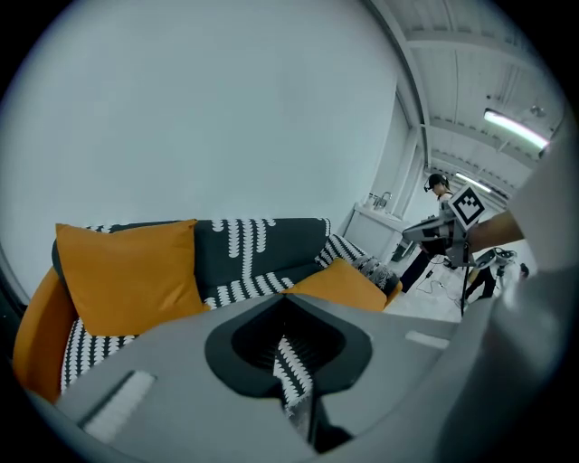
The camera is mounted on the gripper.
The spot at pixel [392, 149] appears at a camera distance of 59.7 in.
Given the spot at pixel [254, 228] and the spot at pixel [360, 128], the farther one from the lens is the spot at pixel [360, 128].
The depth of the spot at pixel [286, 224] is 28.7 in.
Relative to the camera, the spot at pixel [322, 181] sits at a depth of 31.9 in.
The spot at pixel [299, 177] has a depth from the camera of 27.6 in.
